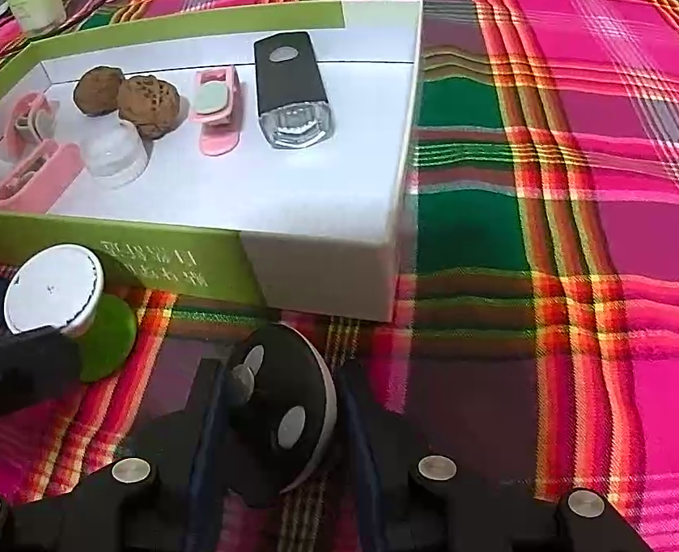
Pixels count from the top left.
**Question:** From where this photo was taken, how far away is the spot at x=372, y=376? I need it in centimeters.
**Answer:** Depth: 13.6cm.

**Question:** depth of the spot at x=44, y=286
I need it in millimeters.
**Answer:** About 126mm from the camera.

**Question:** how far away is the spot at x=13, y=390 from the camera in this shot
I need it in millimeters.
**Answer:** I'd say 98mm.

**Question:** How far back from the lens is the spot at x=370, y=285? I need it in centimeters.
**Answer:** About 13.2cm from the camera.

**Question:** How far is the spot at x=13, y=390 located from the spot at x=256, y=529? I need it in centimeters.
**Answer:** approx 6.9cm

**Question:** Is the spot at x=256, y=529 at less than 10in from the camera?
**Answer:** yes

